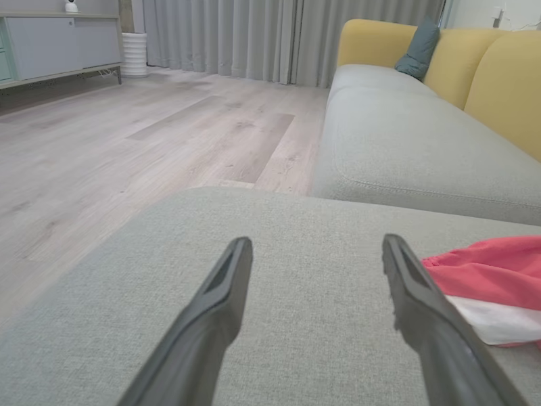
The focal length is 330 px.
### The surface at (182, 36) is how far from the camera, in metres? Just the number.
3.677

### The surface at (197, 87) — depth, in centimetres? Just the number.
304.6

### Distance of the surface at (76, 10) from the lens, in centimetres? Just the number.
266.1

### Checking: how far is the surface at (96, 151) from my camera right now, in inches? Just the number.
61.5

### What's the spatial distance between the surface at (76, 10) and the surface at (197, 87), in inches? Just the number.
39.0

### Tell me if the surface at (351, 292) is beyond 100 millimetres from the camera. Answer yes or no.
Yes.

